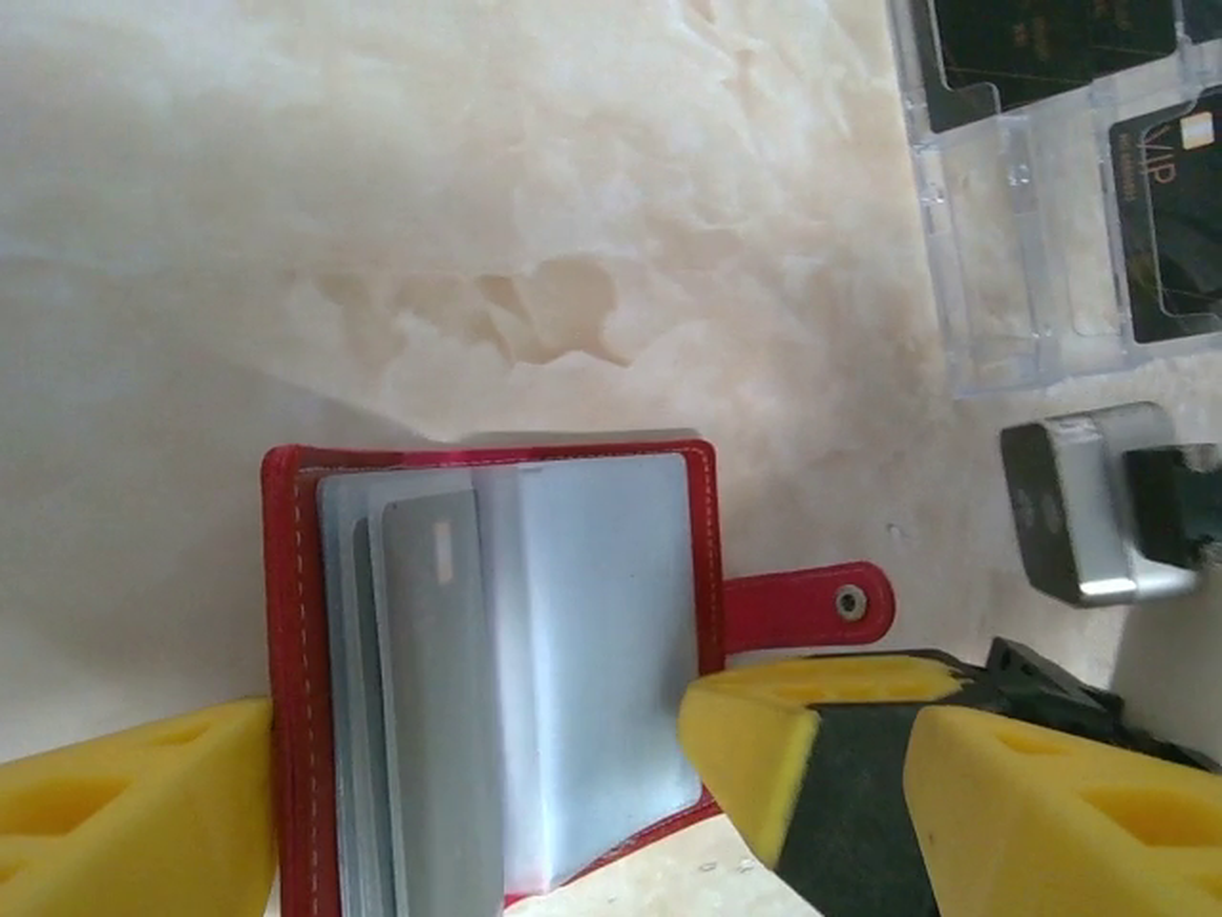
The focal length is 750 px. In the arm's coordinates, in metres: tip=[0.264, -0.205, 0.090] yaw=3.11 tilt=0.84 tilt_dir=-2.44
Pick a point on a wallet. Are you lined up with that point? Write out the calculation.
Wallet: pixel (506, 533)
Going straight down, the gripper lands at: (425, 673)
Error right in the picture ≈ 0.027 m
Error up in the picture ≈ 0.024 m
Picture right, in the arm's axes = (cos(yaw), sin(yaw)) = (cos(3.11), sin(3.11)) = (-1.000, 0.032)
Picture up, in the arm's axes = (-sin(yaw), cos(yaw)) = (-0.032, -1.000)
Move = error right · picture right + error up · picture up = 0.027 · (-1.000, 0.032) + 0.024 · (-0.032, -1.000) = (-0.028, -0.023) m
Target = tip + move = (0.264, -0.205) + (-0.028, -0.023) = (0.236, -0.228) m
Length of the move = √((-0.028)² + (-0.023)²) = 0.036 m
Lined up (within 0.02 m)? 0.036 ≥ 0.02, so no
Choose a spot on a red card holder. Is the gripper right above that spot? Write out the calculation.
Red card holder: pixel (778, 610)
Going straight down, the gripper lands at: (425, 673)
Error right in the picture ≈ 0.115 m
Error up in the picture ≈ 0.002 m
Picture right, in the arm's axes = (cos(yaw), sin(yaw)) = (cos(3.11), sin(3.11)) = (-1.000, 0.032)
Picture up, in the arm's axes = (-sin(yaw), cos(yaw)) = (-0.032, -1.000)
Move = error right · picture right + error up · picture up = 0.115 · (-1.000, 0.032) + 0.002 · (-0.032, -1.000) = (-0.115, 0.002) m
Target = tip + move = (0.264, -0.205) + (-0.115, 0.002) = (0.149, -0.203) m
Length of the move = √((-0.115)² + 0.002²) = 0.115 m
Lined up (within 0.02 m)? 0.115 ≥ 0.02, so no
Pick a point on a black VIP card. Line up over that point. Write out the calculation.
Black VIP card: pixel (1165, 151)
Going straight down, the gripper lands at: (425, 673)
Error right in the picture ≈ 0.273 m
Error up in the picture ≈ 0.166 m
Picture right, in the arm's axes = (cos(yaw), sin(yaw)) = (cos(3.11), sin(3.11)) = (-1.000, 0.032)
Picture up, in the arm's axes = (-sin(yaw), cos(yaw)) = (-0.032, -1.000)
Move = error right · picture right + error up · picture up = 0.273 · (-1.000, 0.032) + 0.166 · (-0.032, -1.000) = (-0.278, -0.157) m
Target = tip + move = (0.264, -0.205) + (-0.278, -0.157) = (-0.014, -0.362) m
Length of the move = √((-0.278)² + (-0.157)²) = 0.319 m
Lined up already (within 0.02 m)? 0.319 ≥ 0.02, so no
